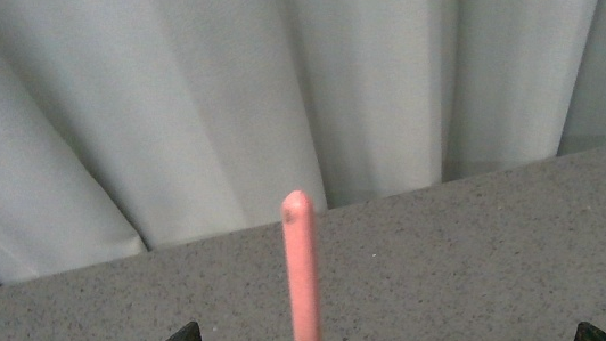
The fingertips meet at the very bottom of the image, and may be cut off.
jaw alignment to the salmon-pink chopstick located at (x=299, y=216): 18 mm to the left / 17 mm up
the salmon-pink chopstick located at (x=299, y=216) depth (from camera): 111 mm
